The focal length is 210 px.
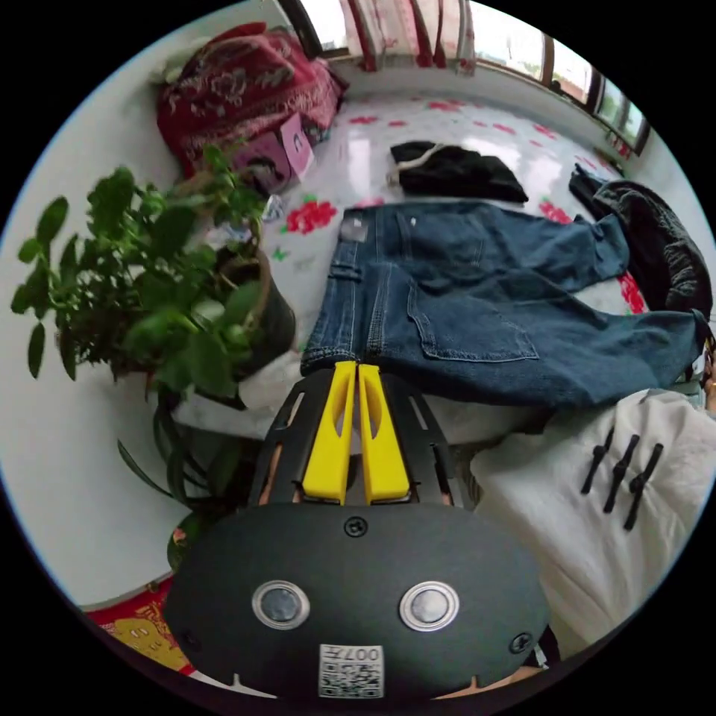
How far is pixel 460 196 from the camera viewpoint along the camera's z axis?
14.32 inches

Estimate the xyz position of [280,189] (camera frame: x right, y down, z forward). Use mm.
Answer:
(-229, -502, 455)

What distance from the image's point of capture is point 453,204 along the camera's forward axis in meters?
0.35

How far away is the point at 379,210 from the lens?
1.225ft

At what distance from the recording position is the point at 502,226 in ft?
1.06

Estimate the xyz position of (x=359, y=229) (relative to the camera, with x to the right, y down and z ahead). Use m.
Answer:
(-0.002, -0.273, 0.376)

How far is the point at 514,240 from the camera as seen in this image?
1.039 ft

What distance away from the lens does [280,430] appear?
78 mm

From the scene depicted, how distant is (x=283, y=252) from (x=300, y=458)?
0.46 metres

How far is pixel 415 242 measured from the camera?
338 mm

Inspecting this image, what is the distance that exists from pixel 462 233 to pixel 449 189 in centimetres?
15.1

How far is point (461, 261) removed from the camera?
1.050ft

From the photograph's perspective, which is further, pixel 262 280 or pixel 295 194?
pixel 295 194

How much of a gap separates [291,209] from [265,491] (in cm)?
58.7

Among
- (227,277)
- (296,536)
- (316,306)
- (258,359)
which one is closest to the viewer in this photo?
(296,536)

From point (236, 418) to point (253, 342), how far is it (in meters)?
0.23

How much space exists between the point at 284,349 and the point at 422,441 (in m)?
0.30

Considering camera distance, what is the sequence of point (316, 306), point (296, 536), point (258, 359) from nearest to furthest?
point (296, 536) < point (258, 359) < point (316, 306)

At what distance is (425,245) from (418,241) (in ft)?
0.05

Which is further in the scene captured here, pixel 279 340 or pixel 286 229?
pixel 286 229

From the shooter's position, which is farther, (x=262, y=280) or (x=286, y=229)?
(x=286, y=229)

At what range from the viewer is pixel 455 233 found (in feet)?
1.09

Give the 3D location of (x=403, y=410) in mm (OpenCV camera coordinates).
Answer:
(19, 20, 89)
